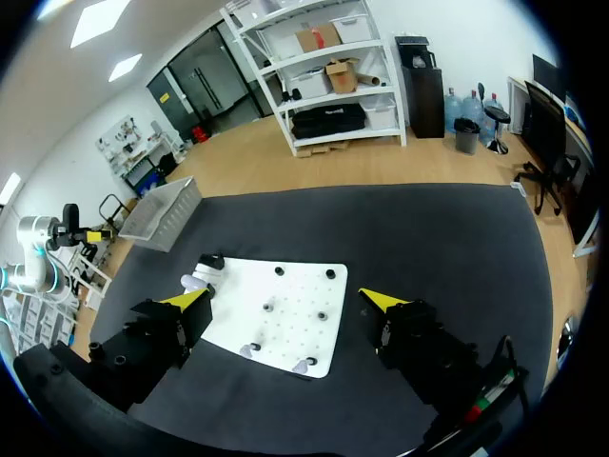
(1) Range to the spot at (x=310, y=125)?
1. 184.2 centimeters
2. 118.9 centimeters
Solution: 1. 184.2 centimeters
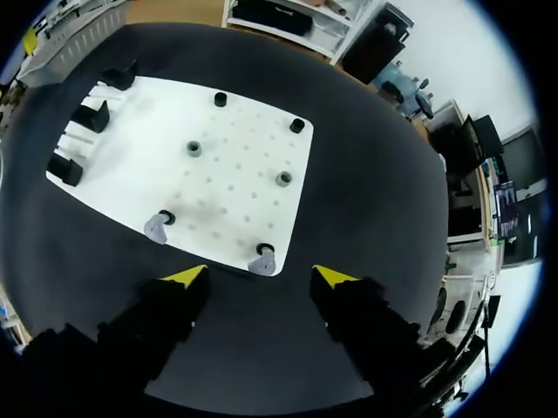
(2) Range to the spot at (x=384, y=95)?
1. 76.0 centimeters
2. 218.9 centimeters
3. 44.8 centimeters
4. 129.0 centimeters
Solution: 4. 129.0 centimeters
